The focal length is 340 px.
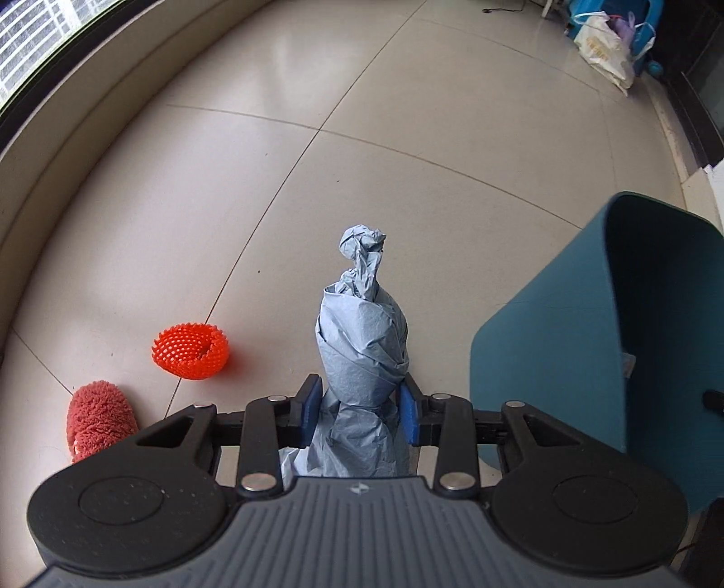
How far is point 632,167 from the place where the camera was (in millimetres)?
581

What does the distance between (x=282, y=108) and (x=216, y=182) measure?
0.694 feet

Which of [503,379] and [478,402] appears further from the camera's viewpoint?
[478,402]

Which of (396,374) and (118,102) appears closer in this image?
(396,374)

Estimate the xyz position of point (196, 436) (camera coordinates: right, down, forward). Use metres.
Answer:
(-0.042, 0.034, 0.074)

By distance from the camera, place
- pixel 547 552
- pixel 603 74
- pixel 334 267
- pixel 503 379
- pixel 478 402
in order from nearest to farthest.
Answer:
pixel 547 552
pixel 503 379
pixel 478 402
pixel 334 267
pixel 603 74

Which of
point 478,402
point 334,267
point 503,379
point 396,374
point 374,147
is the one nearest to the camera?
point 396,374

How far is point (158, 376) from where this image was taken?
0.417 m

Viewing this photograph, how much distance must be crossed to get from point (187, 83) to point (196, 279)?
565 mm

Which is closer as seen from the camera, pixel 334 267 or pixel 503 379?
pixel 503 379

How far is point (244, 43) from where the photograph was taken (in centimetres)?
67.8

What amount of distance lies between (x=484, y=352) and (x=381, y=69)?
2.122 ft

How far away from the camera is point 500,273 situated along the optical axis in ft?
1.558

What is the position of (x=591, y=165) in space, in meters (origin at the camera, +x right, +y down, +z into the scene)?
(0.510, -0.304, 0.569)

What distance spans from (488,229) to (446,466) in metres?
0.494

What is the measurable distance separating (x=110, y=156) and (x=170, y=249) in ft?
1.192

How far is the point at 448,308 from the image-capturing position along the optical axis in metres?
0.456

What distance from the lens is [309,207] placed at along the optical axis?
1.653ft

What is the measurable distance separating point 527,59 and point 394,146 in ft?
2.007

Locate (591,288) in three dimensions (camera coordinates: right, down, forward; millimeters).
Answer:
(139, -8, 169)

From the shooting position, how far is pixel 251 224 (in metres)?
0.494

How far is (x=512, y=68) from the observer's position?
0.665 metres

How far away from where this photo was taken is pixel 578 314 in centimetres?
18.3
